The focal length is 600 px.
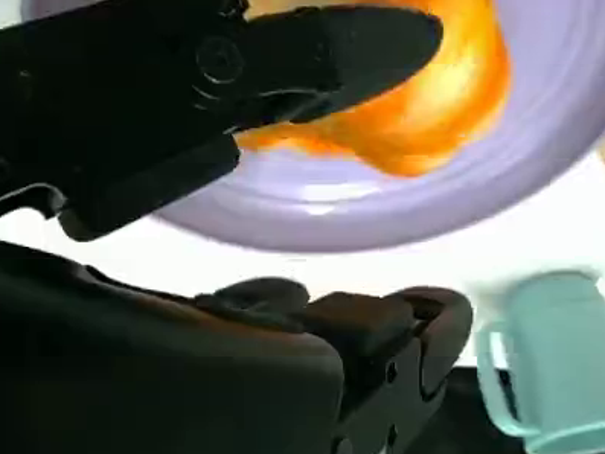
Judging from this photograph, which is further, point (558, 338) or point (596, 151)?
point (558, 338)

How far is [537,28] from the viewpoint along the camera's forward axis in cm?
19.9

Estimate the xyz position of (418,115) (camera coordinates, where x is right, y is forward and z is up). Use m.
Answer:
(0.034, 0.175, 0.033)

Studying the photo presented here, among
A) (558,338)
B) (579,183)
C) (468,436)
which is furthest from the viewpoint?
(468,436)

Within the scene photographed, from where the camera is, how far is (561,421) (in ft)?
1.054

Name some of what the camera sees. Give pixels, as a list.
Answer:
- bread (439, 73)

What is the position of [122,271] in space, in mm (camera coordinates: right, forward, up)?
(-95, 326, -24)

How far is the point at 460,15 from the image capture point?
15.6 centimetres

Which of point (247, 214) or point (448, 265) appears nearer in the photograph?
point (247, 214)

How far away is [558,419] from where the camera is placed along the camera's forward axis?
323 millimetres

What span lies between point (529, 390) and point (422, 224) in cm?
14.5

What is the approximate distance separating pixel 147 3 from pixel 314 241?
199 mm

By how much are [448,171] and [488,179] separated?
1.7 centimetres

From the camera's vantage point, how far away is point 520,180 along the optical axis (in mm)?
245

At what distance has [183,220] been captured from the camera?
249mm

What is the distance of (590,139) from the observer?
0.713 ft

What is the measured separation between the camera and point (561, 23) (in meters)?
0.195

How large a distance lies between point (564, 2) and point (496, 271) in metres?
0.197
